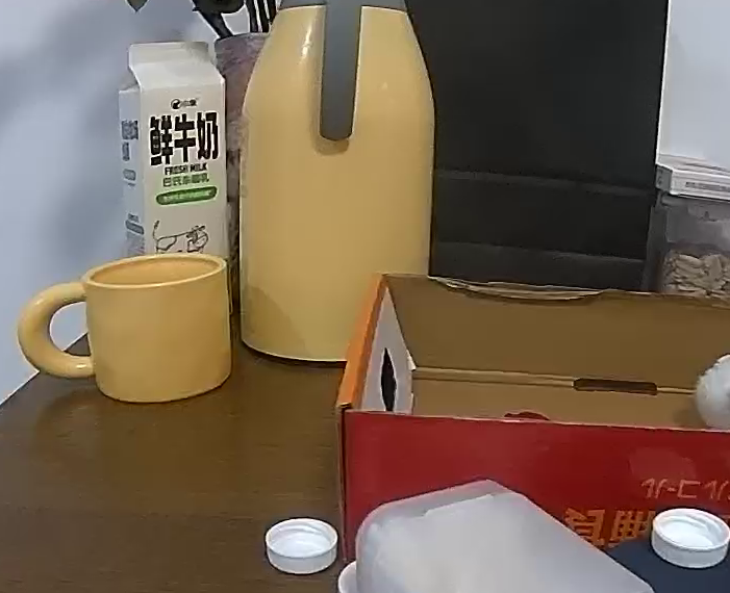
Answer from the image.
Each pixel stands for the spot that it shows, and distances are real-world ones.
line length the spot at pixel (585,581) to the spot at pixel (711,377): 248mm
the spot at pixel (623,365) depth from viewpoint: 495mm
sensor-to-spot at pixel (576,4) distance: 597mm
the spot at pixel (233,271) distance from the spot at pixel (416,202): 183mm
closest between the spot at pixel (711,377) and the spot at pixel (585,581): the spot at pixel (585,581)
farther object (the spot at pixel (416,202) | the spot at pixel (680,570)): the spot at pixel (416,202)
the spot at pixel (233,271) distance from viewpoint: 643mm
